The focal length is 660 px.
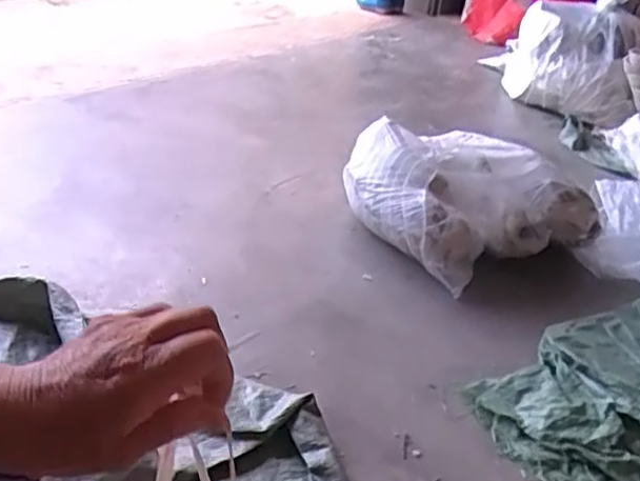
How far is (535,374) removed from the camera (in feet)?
3.67

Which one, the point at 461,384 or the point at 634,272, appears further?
the point at 634,272

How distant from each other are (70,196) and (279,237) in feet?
1.63

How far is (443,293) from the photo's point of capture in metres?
1.36

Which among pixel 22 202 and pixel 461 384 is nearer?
pixel 461 384

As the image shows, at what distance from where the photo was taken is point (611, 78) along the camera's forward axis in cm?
223.1

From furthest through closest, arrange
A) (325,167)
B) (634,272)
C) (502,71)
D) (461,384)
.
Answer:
(502,71) > (325,167) > (634,272) > (461,384)

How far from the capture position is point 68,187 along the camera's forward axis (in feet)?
5.02

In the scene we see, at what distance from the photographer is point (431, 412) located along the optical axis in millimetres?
1066

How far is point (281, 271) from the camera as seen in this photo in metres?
1.36

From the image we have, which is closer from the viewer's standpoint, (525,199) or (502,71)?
(525,199)

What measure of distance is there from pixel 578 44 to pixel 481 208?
3.920 ft

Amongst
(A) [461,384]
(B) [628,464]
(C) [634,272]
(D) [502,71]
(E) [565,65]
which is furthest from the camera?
(D) [502,71]

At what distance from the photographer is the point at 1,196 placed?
1.42 meters

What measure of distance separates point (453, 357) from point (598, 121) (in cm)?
133.6

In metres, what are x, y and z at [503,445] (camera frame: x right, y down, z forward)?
(0.281, 0.315, 1.025)

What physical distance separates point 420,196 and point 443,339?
0.29 m

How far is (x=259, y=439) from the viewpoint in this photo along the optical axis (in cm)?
95.6

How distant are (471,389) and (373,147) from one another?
0.58 metres

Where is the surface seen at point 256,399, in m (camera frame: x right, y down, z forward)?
(-0.097, 0.242, 1.008)

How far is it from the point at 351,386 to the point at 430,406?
13.0cm

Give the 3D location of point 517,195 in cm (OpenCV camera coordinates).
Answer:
(41.1, -9.4, 139.9)

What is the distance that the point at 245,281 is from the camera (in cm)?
133.5
